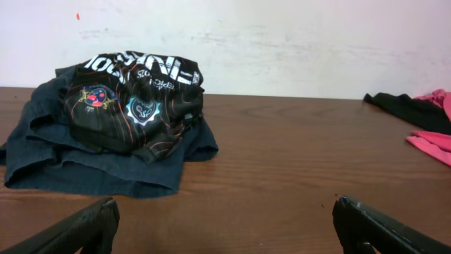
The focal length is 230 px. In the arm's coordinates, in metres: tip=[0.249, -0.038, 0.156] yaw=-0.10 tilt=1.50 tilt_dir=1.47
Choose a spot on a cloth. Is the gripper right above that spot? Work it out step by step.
Cloth: pixel (52, 163)
Where the gripper would land: below the picture
Error right in the picture ~ -0.217 m
Error up in the picture ~ 0.170 m
Picture right, in the arm's axes = (cos(yaw), sin(yaw)) = (cos(-0.10), sin(-0.10)) = (0.995, -0.100)
Picture up, in the arm's axes = (-sin(yaw), cos(yaw)) = (0.100, 0.995)
Move = error right * picture right + error up * picture up = -0.217 * (0.995, -0.100) + 0.170 * (0.100, 0.995) = (-0.199, 0.191) m
Target = tip + move = (0.249, -0.038) + (-0.199, 0.191) = (0.050, 0.153) m
Distance to move = sqrt((-0.199)**2 + 0.191**2) = 0.276 m
Lined up (within 0.02 m)? 0.276 >= 0.02, so no
